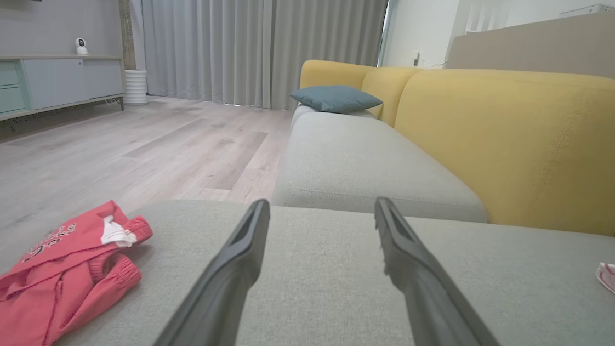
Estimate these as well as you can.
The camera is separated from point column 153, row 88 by 368cm.
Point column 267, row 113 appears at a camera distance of 337cm.
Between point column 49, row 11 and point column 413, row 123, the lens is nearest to point column 413, row 123.
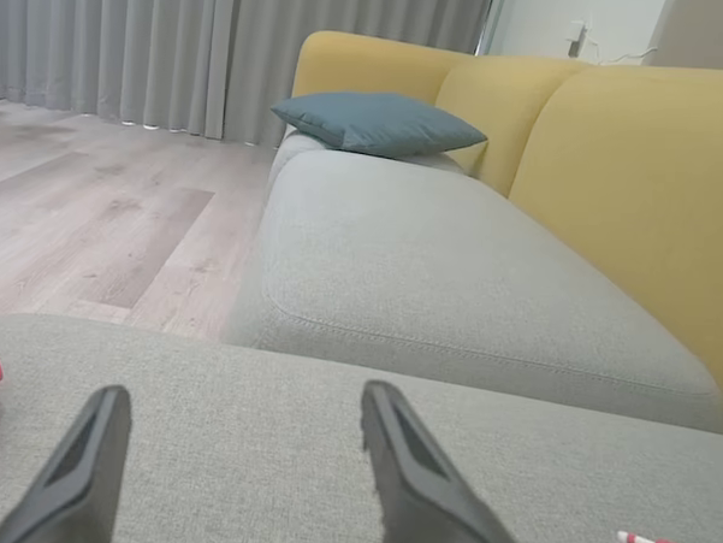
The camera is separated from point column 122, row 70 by 351cm.
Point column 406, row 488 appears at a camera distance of 8cm.
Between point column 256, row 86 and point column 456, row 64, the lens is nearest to point column 456, row 64.
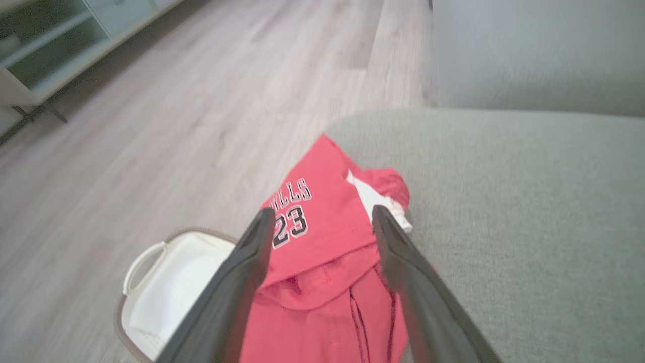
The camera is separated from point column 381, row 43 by 117cm.
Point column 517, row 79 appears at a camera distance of 39cm.
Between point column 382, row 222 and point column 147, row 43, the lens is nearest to point column 382, row 222.
